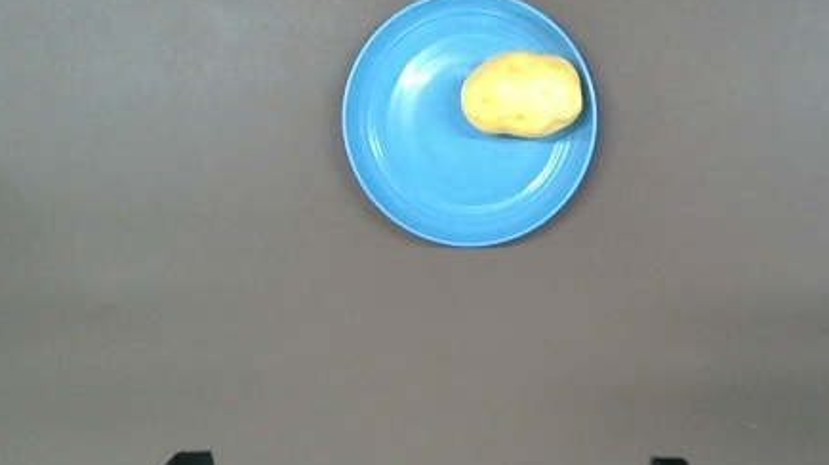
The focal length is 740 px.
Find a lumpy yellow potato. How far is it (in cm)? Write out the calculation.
Position in the image: (523, 92)
Opposite edges: (462, 93), (582, 93)
Size in the image = 582 - 462 = 120 px
Actual size: about 9.0 cm
Distance from the camera = focal length * actual size / size in the image = 740 * 9.0 / 120 = 55.5 cm
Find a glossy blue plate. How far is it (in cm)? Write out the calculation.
Position in the image: (458, 183)
Opposite edges: (343, 118), (597, 118)
Size in the image = 597 - 343 = 254 px
Actual size: about 19.8 cm
Distance from the camera = focal length * actual size / size in the image = 740 * 19.8 / 254 = 57.7 cm
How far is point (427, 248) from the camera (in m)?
0.605
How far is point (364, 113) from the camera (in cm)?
58.3
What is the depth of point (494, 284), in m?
0.606
